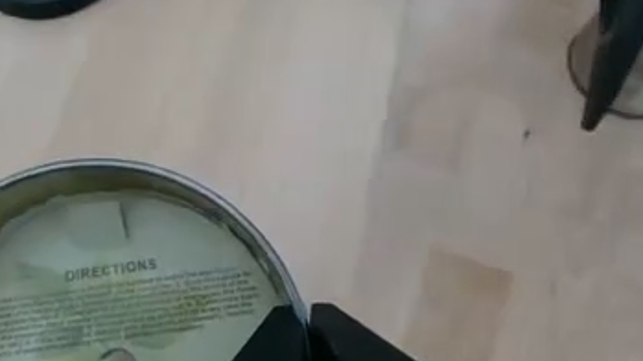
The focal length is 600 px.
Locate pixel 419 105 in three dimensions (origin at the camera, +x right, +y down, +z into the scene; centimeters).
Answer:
(6.1, -4.7, 40.0)

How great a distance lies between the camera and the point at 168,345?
0.117 metres

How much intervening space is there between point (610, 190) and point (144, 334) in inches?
13.48

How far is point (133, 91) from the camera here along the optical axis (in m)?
0.219

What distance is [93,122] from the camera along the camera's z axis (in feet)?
0.696

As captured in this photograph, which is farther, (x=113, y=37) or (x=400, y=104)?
(x=400, y=104)

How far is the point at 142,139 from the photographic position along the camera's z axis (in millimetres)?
211

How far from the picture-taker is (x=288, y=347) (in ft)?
0.276

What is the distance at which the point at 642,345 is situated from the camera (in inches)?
13.72

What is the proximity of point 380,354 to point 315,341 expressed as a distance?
0.012 metres

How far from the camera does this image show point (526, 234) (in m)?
0.370

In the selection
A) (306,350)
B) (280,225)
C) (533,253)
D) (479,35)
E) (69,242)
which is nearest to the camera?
(306,350)

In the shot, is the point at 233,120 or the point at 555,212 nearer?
the point at 233,120

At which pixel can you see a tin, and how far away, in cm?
[81,336], 11.5 cm

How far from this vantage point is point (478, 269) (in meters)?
0.358

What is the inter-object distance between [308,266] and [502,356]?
0.188 meters

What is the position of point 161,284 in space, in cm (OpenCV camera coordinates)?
(-3.3, 2.1, 11.9)

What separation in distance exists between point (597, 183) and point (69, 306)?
1.147 feet
